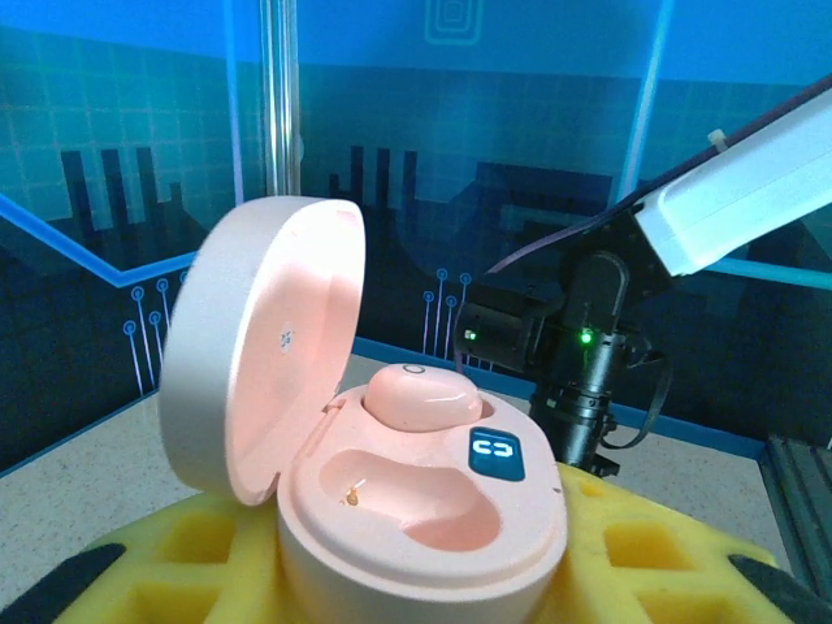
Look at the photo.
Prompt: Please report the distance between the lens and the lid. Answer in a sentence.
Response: The camera is separated from the lid by 7.1 cm.

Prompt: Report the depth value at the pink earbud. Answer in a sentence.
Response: In this image, the depth of the pink earbud is roughly 8.4 cm.

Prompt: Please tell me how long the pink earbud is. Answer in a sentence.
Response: Physically, the pink earbud is about 2.0 cm in length.

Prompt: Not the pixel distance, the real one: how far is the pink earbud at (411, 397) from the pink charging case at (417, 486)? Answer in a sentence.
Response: The straight-line distance between the pink earbud at (411, 397) and the pink charging case at (417, 486) is 1.7 cm.

